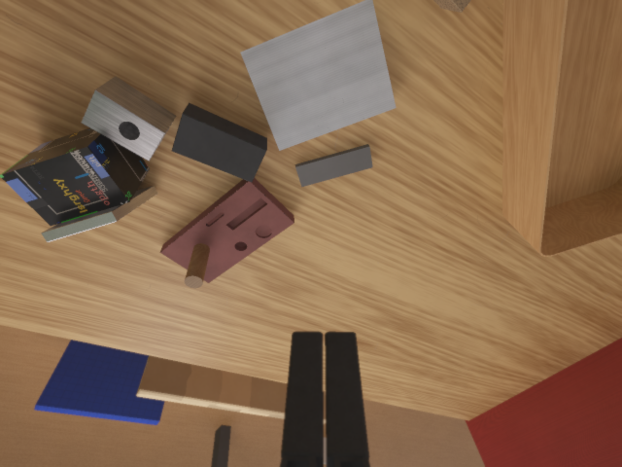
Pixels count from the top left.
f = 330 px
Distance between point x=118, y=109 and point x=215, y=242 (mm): 197
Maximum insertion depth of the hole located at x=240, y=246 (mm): 9
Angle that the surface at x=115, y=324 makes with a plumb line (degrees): 90
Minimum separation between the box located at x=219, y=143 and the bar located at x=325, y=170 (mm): 44
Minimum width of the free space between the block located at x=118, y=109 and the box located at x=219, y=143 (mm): 8
